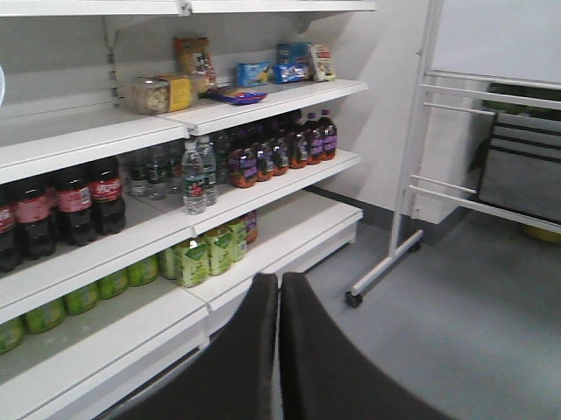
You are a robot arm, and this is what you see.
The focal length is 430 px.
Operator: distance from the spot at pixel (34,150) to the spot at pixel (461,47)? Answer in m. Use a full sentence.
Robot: Measured point to point, the spot at pixel (34,150) and the spot at pixel (461,47) are 1.19 m apart.
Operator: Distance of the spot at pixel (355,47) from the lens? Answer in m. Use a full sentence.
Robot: Relative to the camera, the spot at pixel (355,47) sits at a depth of 1.90 m.
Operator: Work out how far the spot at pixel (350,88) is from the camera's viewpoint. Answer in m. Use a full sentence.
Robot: From where the picture was taken, the spot at pixel (350,88) is about 1.66 m away.
